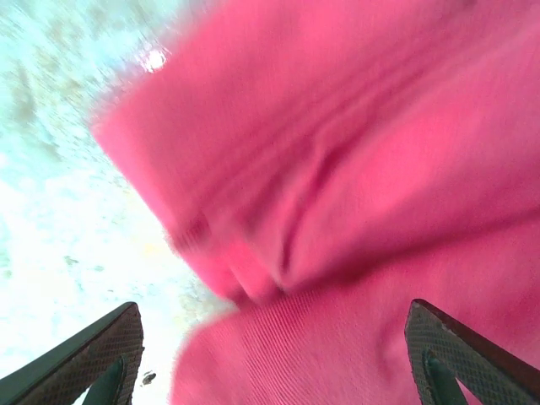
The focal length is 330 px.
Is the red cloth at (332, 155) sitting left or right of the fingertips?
right

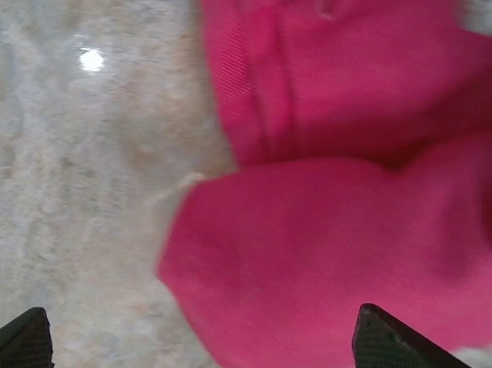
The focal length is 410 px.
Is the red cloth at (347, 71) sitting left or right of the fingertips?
right

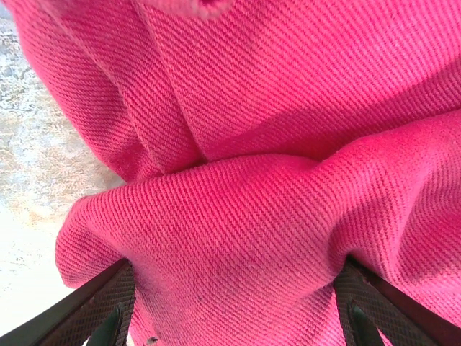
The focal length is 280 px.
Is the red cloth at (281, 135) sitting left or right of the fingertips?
right

